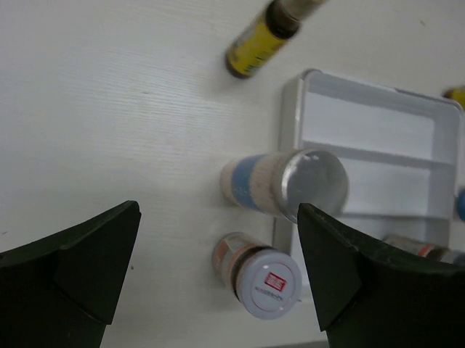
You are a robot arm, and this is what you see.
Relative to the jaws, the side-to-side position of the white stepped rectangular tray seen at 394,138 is 250 millimeters right.
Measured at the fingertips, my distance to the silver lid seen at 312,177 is 87 millimeters.
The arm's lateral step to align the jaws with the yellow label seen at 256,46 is 32 millimeters right.
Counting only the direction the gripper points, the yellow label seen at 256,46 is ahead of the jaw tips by 188 millimeters.
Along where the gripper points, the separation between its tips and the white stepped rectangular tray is 227 millimeters.
